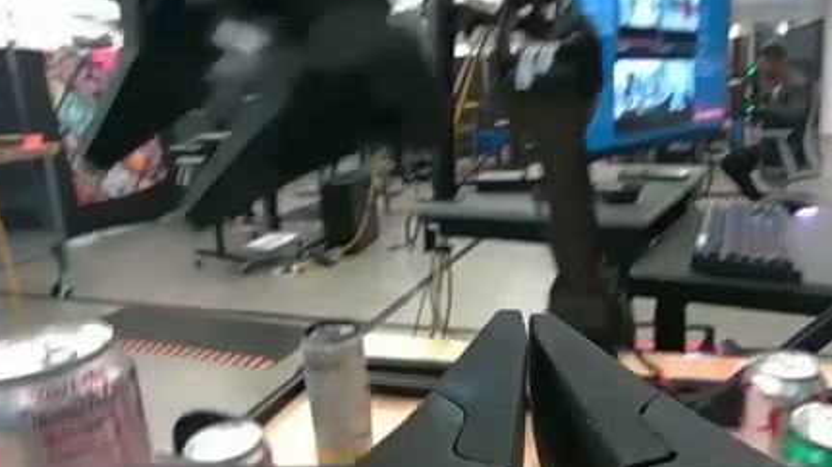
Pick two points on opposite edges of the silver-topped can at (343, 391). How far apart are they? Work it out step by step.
Physical span: about 5.5 cm
Edges: (308, 397), (370, 388)
Span in the image = sqrt((370 - 308)^2 + (397 - 388)^2) = 63 px
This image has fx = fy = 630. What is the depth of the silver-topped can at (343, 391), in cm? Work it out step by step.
Distance from the camera = focal length * physical span / span in the image = 630 * 5.5 / 63 = 55.0 cm
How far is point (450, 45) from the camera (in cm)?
117.9
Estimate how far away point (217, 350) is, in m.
3.023
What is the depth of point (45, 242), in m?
4.173
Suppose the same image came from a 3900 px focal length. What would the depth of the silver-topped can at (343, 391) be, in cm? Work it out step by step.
Distance from the camera = focal length * physical span / span in the image = 3900 * 5.5 / 63 = 340.5 cm
